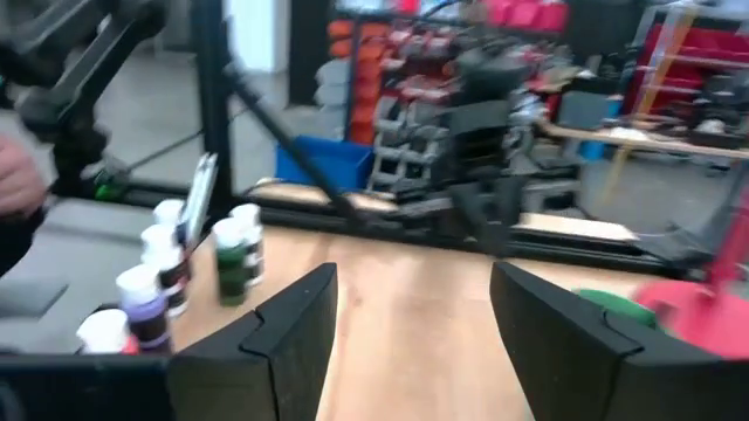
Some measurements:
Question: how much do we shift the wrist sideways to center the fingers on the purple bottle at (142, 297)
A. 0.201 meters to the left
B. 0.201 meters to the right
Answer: A

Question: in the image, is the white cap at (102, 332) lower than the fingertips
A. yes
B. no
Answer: A

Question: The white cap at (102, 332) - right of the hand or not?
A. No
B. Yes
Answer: A

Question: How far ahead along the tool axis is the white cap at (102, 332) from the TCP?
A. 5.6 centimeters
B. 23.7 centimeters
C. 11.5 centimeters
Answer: C

